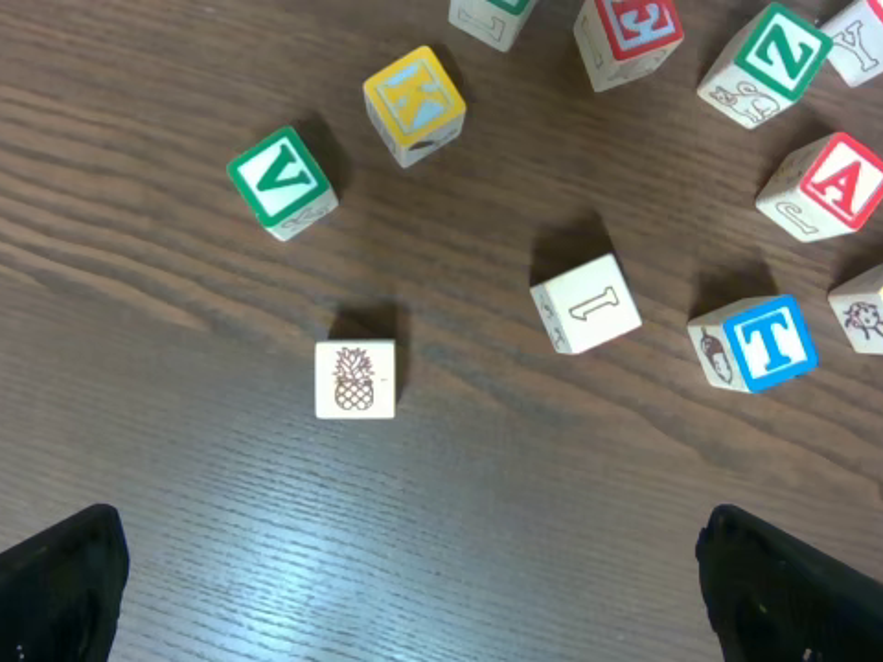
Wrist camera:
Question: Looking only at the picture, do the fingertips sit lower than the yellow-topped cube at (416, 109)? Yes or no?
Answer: Yes

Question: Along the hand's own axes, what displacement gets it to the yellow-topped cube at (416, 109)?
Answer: 0.4cm right; 4.8cm up; 17.2cm forward

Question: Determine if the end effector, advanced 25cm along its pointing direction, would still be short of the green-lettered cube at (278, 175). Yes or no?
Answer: No

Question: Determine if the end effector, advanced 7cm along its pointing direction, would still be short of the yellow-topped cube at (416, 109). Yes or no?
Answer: Yes

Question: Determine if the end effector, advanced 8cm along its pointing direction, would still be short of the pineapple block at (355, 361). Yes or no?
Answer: Yes

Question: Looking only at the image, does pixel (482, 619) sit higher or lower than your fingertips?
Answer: Lower

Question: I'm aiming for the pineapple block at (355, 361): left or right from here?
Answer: Left

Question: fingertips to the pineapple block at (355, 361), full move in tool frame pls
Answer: 1.9cm left; 3.8cm down; 12.9cm forward

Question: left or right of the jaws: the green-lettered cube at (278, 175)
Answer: Left

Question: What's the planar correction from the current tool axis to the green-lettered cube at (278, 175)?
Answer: 4.9cm left; 2.6cm up

